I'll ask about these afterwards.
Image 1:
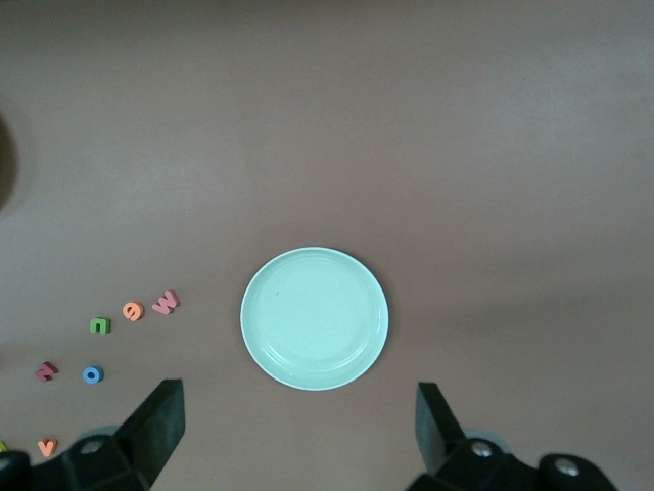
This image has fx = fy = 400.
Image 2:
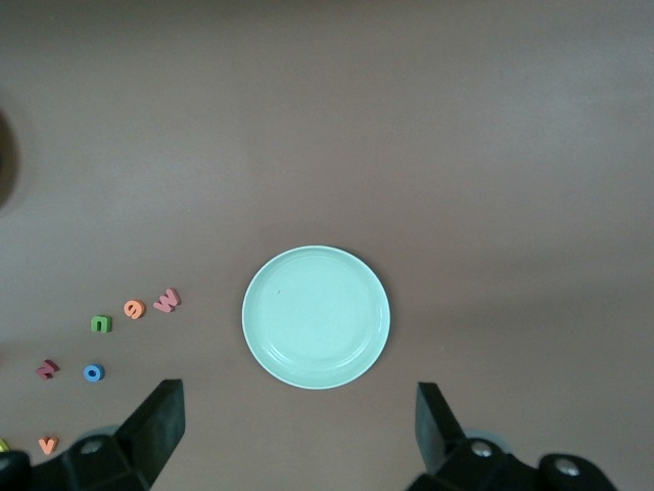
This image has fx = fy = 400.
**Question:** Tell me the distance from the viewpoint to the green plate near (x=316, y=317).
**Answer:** It's roughly 54.9 centimeters from the lens.

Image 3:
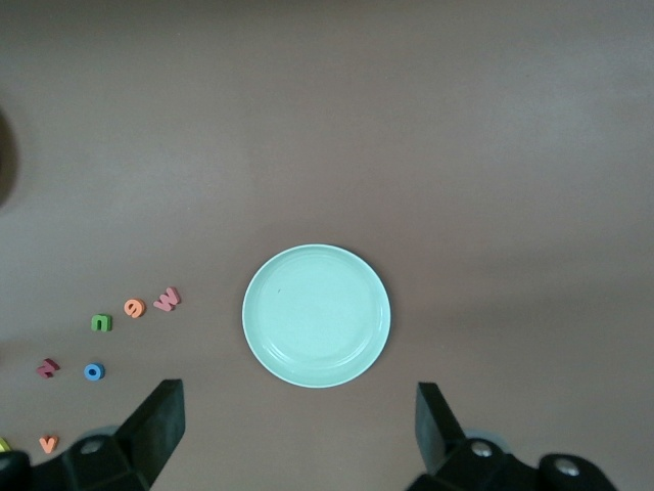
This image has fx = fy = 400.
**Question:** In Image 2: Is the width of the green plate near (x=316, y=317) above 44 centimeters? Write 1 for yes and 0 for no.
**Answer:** 0

